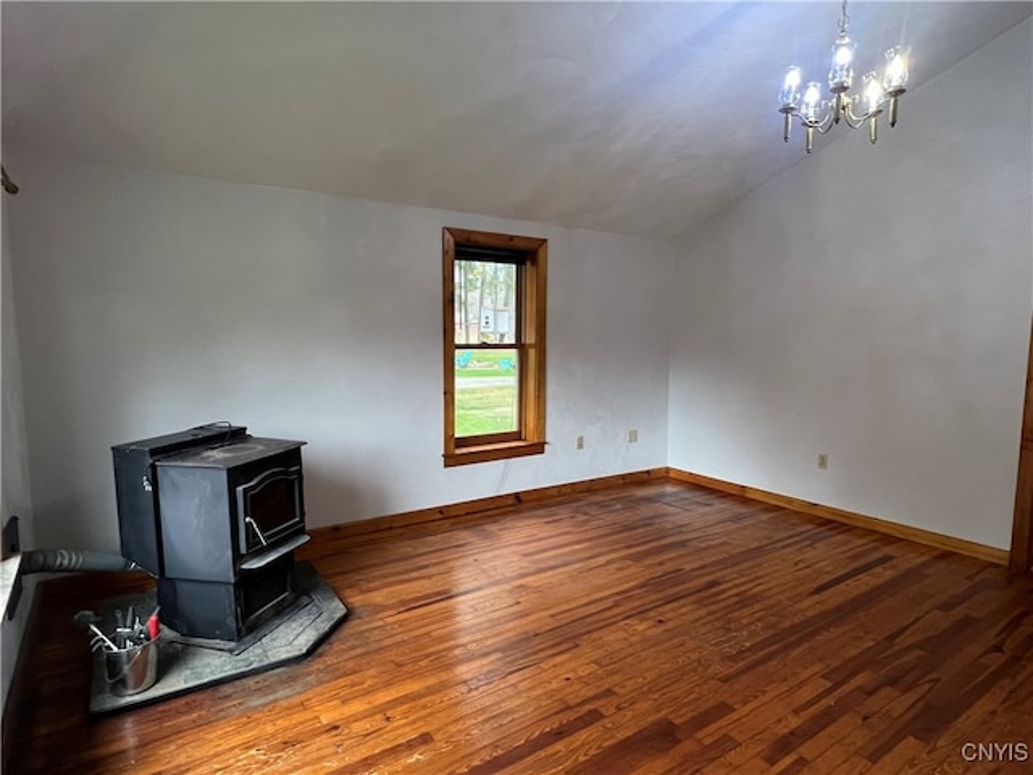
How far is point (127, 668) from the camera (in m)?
2.01
